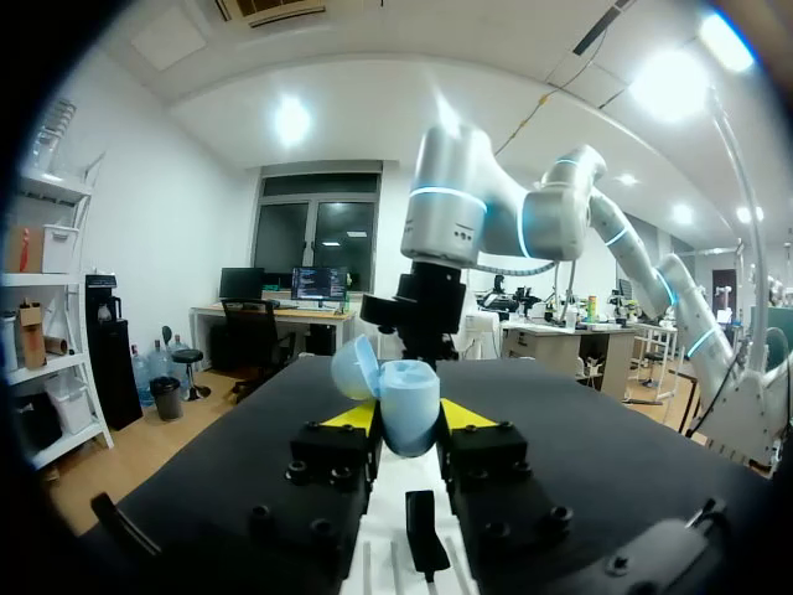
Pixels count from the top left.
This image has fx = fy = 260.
Operator: Quick one: depth of the earbud case (cm)? Number only.
Robot: 11.0
Operator: How wide is the lid, for grasping purposes (cm)? Number only.
Robot: 2.4
Operator: Tell me the distance from the viewpoint to the lid. Measure in cm. Number only.
Robot: 11.6
